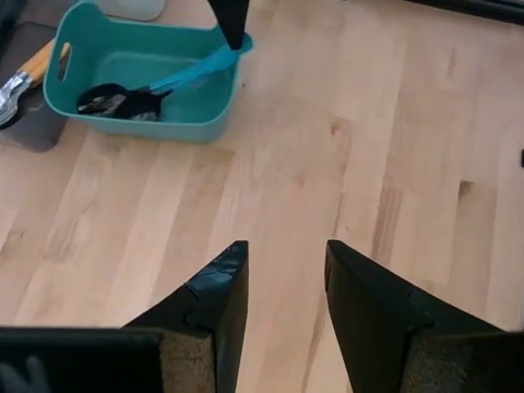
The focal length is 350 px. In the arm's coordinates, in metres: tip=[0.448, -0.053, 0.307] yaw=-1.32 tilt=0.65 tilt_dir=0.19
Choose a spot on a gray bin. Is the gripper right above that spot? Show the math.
Gray bin: pixel (42, 120)
Where the gripper would land: (249, 297)
Offset right in the image ~ -0.251 m
Offset up in the image ~ 0.202 m
Image right, in the arm's axes = (cos(yaw), sin(yaw)) = (cos(-1.32), sin(-1.32)) = (0.248, -0.969)
Image up, in the arm's axes = (-sin(yaw), cos(yaw)) = (0.969, 0.248)
Move = offset right * image right + offset up * image up = -0.251 * (0.248, -0.969) + 0.202 * (0.969, 0.248) = (0.133, 0.293) m
Goal = tip + move = (0.448, -0.053) + (0.133, 0.293) = (0.581, 0.240) m
Distance to move = sqrt(0.133**2 + 0.293**2) = 0.322 m
Lined up (within 0.02 m)? 0.322 >= 0.02, so no
